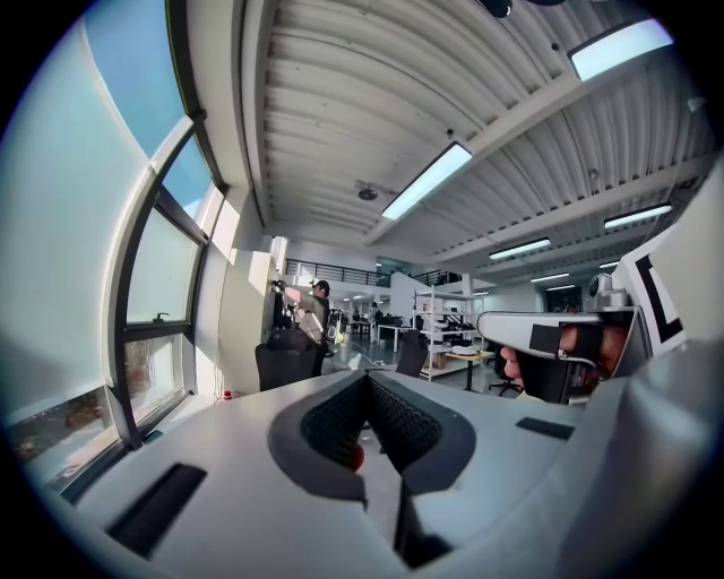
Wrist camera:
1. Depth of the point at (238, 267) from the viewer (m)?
Around 1.431 m
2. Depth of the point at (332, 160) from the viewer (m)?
Around 1.538 m
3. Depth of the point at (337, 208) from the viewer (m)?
Around 2.447 m
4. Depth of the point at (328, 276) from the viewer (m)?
Around 4.741 m
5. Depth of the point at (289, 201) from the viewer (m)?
Around 2.249 m
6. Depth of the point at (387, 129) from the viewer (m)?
Around 1.169 m
